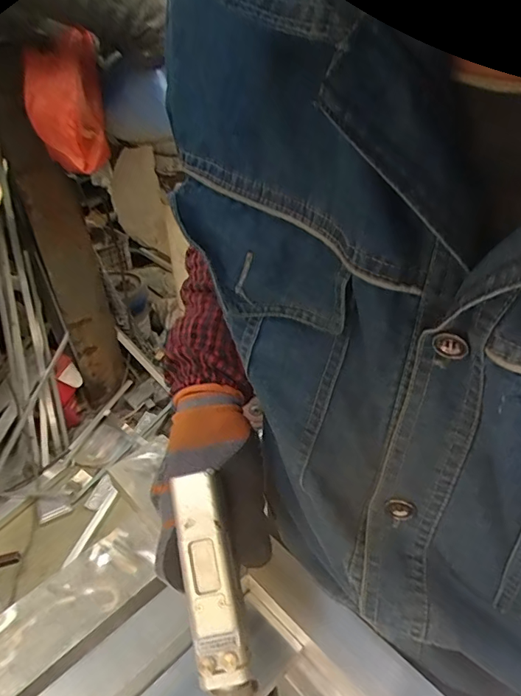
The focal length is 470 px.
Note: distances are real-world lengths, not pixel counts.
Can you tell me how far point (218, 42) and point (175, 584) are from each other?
364 millimetres

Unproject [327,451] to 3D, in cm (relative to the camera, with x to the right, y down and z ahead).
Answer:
(4.2, 6.5, 29.5)

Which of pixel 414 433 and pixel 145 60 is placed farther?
pixel 145 60

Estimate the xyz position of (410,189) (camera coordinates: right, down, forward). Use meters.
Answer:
(0.059, -0.062, 0.185)

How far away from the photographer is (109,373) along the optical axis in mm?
1830

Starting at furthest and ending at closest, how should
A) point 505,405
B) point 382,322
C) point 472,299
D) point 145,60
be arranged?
point 145,60 > point 382,322 > point 505,405 > point 472,299

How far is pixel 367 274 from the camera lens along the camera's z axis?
0.736 feet

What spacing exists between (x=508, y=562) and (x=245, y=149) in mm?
269

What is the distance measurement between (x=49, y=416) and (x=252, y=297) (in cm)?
159.7

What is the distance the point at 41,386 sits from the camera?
5.264 ft

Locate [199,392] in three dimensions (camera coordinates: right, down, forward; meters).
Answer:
(-0.054, 0.039, 0.414)

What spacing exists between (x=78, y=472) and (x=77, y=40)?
1.286m

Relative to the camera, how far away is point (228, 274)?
0.286 meters

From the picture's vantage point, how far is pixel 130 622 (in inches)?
18.30

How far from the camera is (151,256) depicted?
2531mm

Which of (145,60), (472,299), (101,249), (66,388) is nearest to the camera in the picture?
(472,299)

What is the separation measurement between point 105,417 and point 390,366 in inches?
65.80

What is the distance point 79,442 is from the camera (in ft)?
5.582

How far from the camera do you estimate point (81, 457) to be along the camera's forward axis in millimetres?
1660

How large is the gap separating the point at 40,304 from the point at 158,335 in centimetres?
48.8

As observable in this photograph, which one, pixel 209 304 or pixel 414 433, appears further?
pixel 209 304

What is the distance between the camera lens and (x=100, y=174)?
139.7 centimetres

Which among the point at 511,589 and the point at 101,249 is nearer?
the point at 511,589
